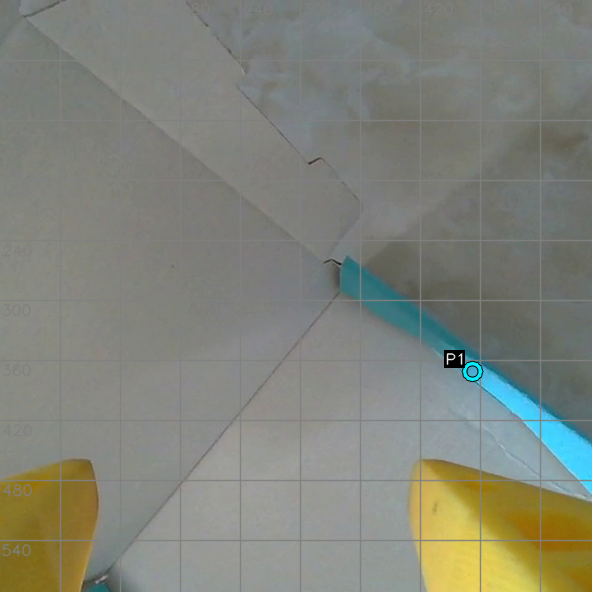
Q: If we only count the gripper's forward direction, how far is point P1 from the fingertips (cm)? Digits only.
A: 9
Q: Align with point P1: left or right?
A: right
